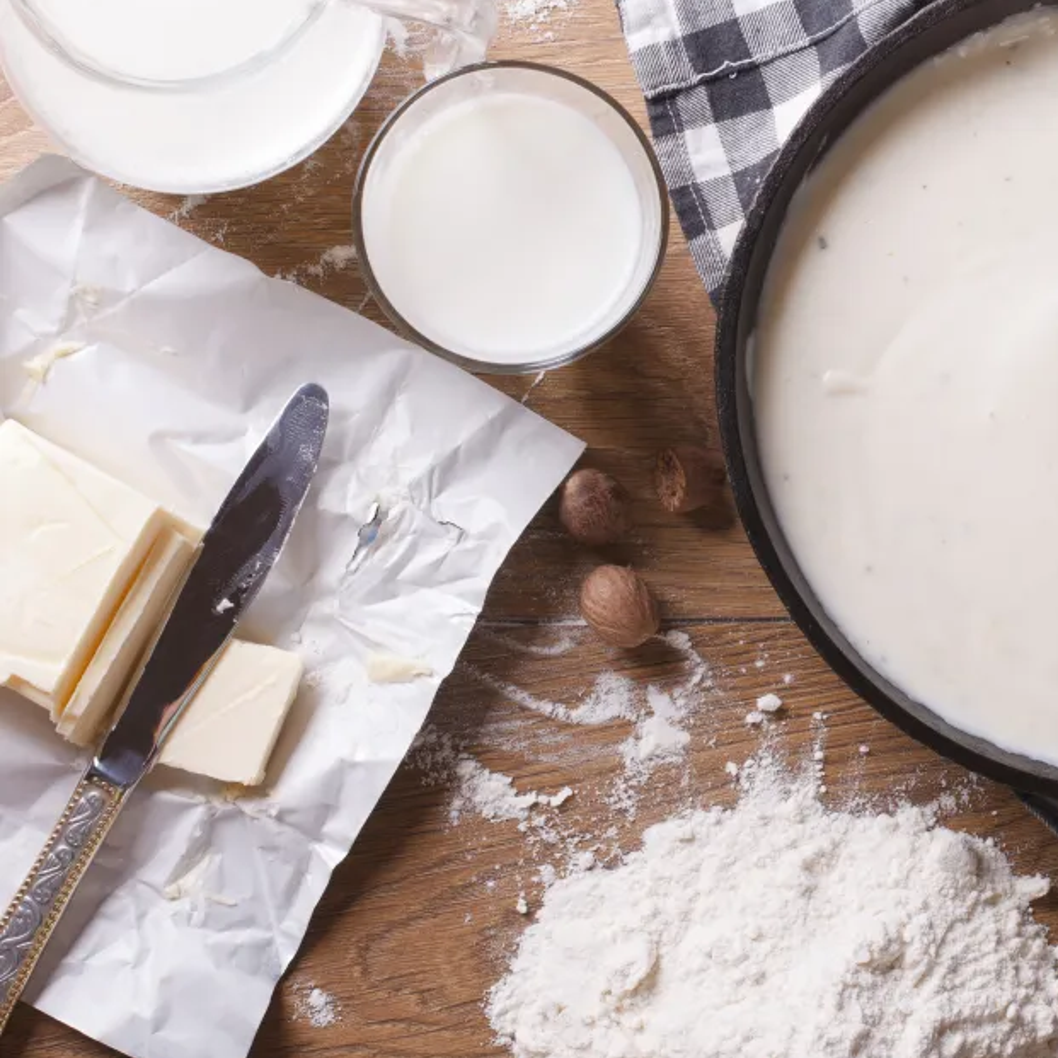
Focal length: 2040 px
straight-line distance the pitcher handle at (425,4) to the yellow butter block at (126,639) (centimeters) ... 21.2
